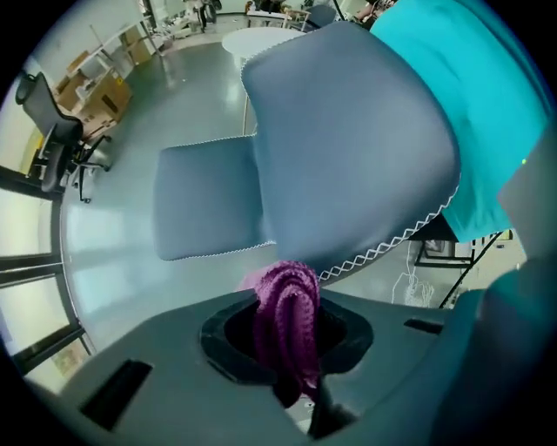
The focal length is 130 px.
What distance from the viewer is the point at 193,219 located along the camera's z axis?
1.199ft

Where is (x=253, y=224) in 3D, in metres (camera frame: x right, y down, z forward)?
(-0.084, 0.004, 0.397)

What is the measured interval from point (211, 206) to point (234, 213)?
76mm

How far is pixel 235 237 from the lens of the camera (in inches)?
15.14

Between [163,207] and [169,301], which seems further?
[169,301]

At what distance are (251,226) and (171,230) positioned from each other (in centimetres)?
26.4

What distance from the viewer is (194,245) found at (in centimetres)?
36.3

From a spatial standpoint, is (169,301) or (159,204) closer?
(159,204)

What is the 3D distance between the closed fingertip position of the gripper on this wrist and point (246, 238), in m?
0.30

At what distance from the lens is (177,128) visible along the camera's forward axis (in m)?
0.77

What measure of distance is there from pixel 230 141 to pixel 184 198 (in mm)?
246

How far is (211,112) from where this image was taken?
0.85 metres

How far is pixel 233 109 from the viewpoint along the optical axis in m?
0.90

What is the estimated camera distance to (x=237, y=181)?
396 mm

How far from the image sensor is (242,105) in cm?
92.2

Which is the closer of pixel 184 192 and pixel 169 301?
pixel 184 192

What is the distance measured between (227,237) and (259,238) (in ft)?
0.32

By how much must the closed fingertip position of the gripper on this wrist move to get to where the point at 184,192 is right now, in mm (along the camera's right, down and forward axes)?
(-318, -153, 255)

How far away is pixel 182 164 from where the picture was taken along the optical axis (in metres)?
0.37

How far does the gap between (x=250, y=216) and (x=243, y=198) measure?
0.06 meters

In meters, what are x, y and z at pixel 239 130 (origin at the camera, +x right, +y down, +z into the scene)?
(-0.325, -0.729, 0.889)

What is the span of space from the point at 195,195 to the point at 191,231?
11.3cm

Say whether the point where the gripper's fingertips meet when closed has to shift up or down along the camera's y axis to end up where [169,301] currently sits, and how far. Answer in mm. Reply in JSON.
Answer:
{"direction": "down", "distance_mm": 513}

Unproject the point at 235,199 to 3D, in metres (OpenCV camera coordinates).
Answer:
(-0.141, -0.071, 0.391)
